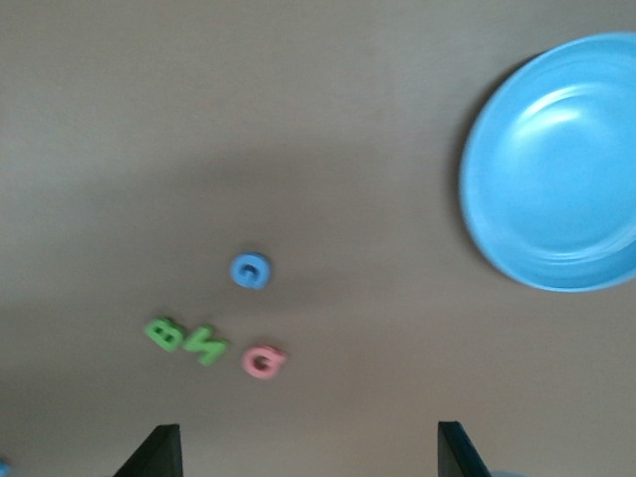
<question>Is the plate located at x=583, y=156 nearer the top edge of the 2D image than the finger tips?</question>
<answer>Yes.</answer>
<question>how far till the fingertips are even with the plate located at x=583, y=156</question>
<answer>That'd be 20.5 centimeters.</answer>
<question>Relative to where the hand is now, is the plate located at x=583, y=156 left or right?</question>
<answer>Going by the photo, right.</answer>
